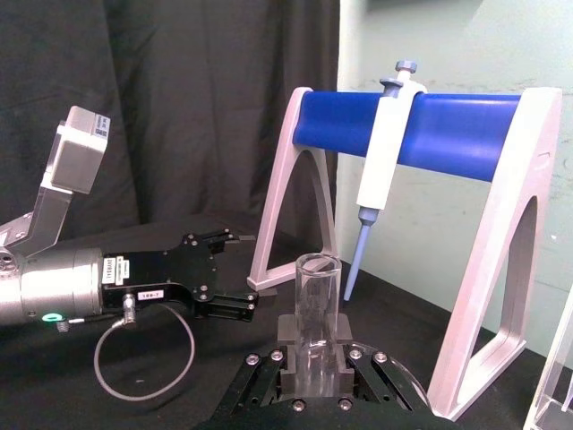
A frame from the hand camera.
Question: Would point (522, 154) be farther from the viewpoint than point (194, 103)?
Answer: no

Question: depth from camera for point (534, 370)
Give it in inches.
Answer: 14.8 inches

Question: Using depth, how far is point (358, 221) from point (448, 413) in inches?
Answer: 26.0 inches

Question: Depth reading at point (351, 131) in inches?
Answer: 15.6 inches

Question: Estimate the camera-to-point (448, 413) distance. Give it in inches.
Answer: 11.9 inches

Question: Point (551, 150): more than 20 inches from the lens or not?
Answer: no

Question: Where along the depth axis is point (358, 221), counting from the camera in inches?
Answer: 37.1 inches

